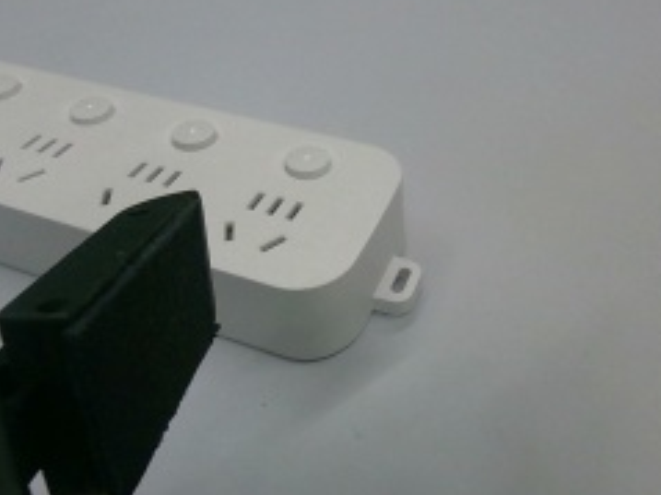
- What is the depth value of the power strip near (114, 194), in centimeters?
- The camera is separated from the power strip near (114, 194) by 18.9 centimeters.
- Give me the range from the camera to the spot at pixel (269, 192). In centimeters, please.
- The spot at pixel (269, 192) has a depth from the camera of 18.6 centimeters.
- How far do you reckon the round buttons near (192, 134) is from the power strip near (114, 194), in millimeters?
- Going straight from the round buttons near (192, 134) to the power strip near (114, 194) covers 34 millimeters.
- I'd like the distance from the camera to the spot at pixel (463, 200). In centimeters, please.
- From the viewpoint of this photo, the spot at pixel (463, 200) is 22.7 centimeters away.
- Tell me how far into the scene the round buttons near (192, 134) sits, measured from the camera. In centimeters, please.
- The estimated depth of the round buttons near (192, 134) from the camera is 20.7 centimeters.
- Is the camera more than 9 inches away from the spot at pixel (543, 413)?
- no
